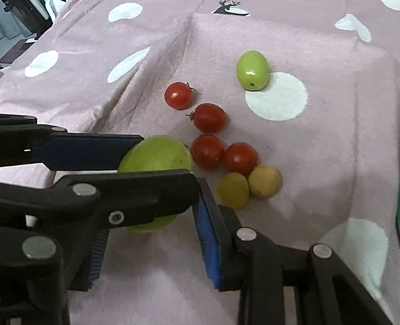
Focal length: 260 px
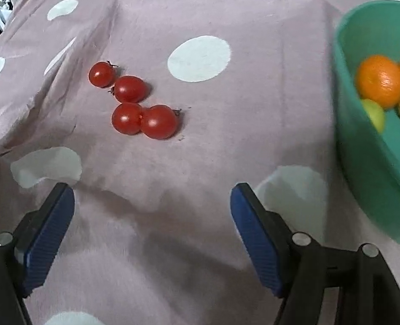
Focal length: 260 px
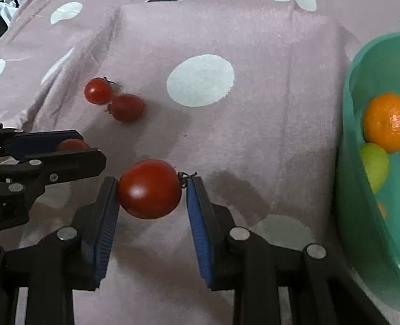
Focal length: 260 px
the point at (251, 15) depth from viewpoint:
9.8 inches
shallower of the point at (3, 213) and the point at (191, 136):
the point at (3, 213)
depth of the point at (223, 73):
9.7 inches
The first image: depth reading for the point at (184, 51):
12.0 inches
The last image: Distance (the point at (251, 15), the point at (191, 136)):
6.1 inches
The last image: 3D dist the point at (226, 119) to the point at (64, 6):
16.9 inches
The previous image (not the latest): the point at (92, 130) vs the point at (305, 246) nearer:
the point at (305, 246)
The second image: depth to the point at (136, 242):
5.9 inches
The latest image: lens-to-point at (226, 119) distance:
8.6 inches
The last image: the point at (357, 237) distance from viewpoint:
4.5 inches
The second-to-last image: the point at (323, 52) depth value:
7.4 inches
